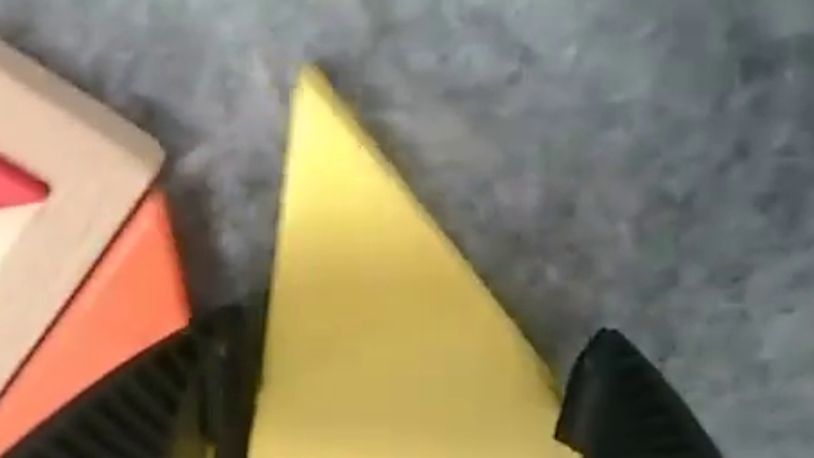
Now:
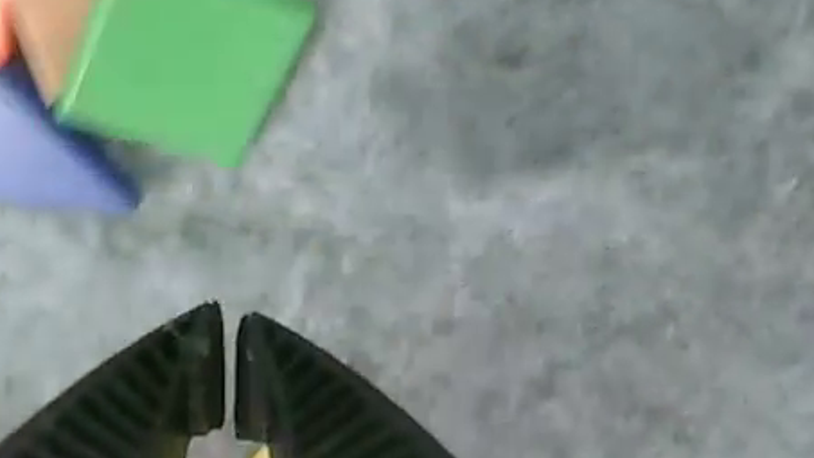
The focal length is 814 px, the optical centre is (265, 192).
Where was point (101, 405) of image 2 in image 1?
on the gripper
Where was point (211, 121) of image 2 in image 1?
out of view
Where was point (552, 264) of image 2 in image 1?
out of view
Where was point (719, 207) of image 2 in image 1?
out of view
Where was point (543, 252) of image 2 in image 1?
out of view
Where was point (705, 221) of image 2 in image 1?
out of view
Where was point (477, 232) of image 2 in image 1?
out of view
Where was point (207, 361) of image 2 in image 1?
on the gripper
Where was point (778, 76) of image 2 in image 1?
out of view
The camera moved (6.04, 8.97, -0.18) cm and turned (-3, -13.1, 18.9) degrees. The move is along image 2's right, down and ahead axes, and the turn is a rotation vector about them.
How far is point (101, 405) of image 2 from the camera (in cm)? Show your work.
In image 1: it moves with the camera, so can't triangulate
Depth ≈ 10.2 cm
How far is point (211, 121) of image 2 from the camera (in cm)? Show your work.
In image 1: out of view, so can't triangulate
Depth ≈ 14.7 cm
